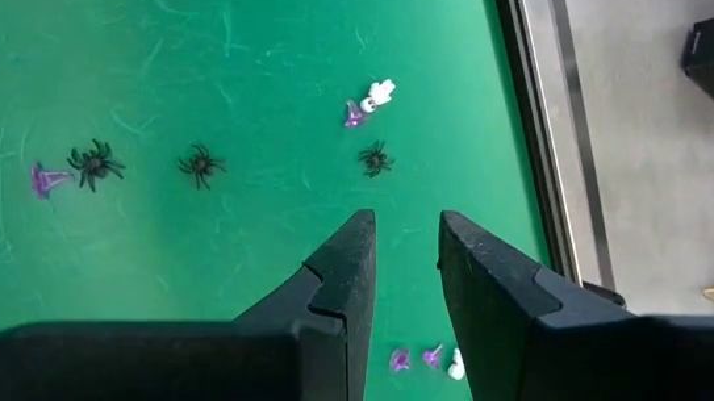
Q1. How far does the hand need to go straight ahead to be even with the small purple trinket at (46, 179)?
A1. About 6.3in along the axis.

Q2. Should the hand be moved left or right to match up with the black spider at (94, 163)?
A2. Left, that's it.

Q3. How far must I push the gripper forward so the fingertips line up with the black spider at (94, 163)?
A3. 6.9in or so.

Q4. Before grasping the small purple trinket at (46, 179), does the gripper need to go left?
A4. yes

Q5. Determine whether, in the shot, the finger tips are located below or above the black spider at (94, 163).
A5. In the shot, the finger tips are below the black spider at (94, 163).

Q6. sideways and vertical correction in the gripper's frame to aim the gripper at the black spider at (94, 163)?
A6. It's 8.0in to the left and 1.9in down.

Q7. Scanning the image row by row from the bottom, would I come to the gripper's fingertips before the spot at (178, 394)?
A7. No.

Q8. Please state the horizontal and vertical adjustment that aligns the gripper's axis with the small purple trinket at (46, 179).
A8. Shift 9.0in to the left and 2.1in down.

